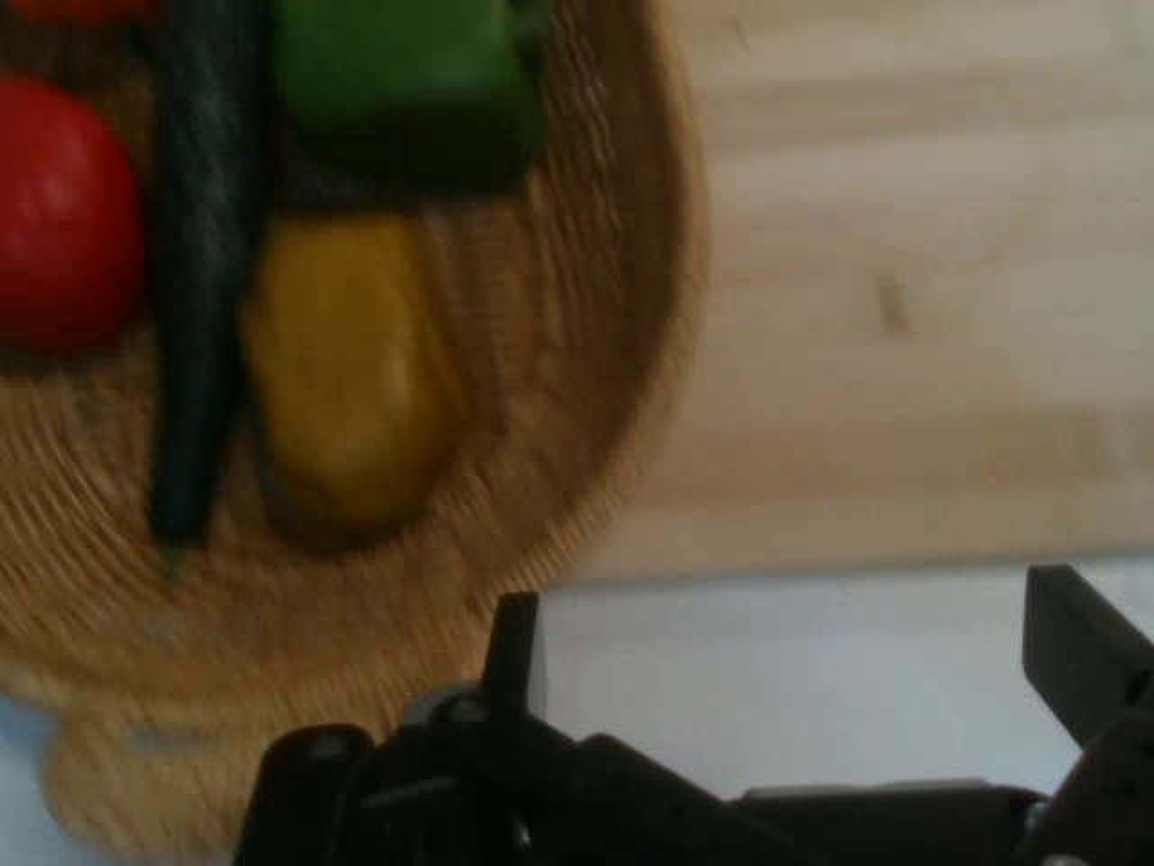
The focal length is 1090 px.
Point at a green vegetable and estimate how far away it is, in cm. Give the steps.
Position in the image: (415, 94)
Edge pixels: (280, 96), (540, 96)
Span in pixels = 540 - 280 = 260 px
Actual span ~ 7.8 cm
Distance = focal length * actual span / span in pixels = 1090 * 7.8 / 260 = 32.7 cm
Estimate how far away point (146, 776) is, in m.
0.30
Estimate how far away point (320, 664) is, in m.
0.32
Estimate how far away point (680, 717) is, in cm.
32.4
